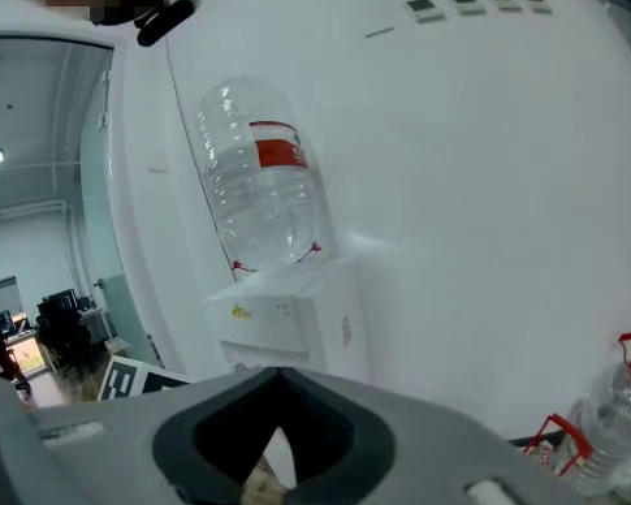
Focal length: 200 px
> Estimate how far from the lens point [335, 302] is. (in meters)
around 0.356 m
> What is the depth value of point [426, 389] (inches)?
around 19.2 in
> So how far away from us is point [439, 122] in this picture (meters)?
around 0.401 m
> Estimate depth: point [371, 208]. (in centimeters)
around 50.0 cm
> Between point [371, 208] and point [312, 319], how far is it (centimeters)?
around 33.5 cm
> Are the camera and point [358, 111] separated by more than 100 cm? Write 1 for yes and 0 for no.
0
